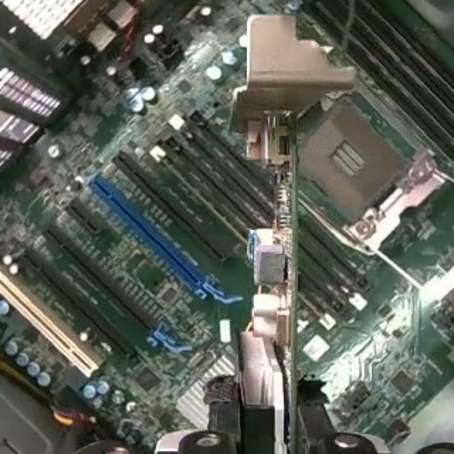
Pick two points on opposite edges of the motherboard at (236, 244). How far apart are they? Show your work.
Physical span: about 30.8 cm
Edges: (89, 406), (431, 31)
Apparent span = sqrt((431 - 89)^2 + (406 - 31)^2) = 508 px
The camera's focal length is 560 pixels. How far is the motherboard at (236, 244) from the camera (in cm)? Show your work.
Depth = focal length * physical span / apparent span = 560 * 30.8 / 508 = 34.0 cm
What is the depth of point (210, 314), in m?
0.342
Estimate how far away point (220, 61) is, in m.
0.334
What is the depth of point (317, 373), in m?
0.344
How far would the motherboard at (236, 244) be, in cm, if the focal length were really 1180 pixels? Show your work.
Depth = focal length * physical span / apparent span = 1180 * 30.8 / 508 = 71.5 cm
